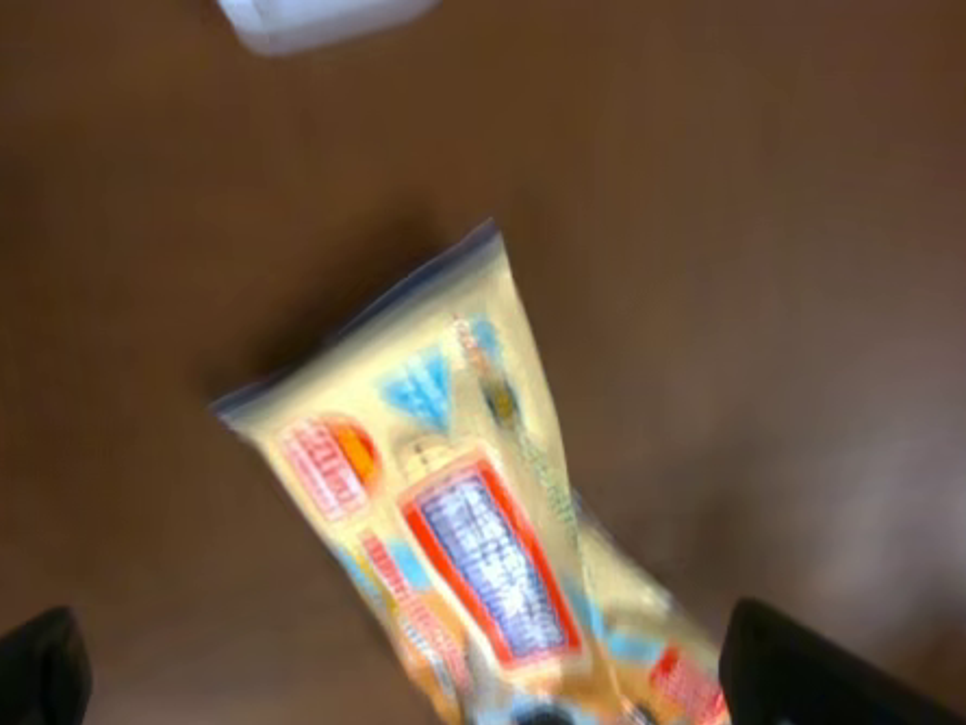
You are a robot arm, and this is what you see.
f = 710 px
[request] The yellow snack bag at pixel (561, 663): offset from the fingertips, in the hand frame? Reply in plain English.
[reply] 6.2 cm right, 15.2 cm down and 13.8 cm forward, relative to the hand.
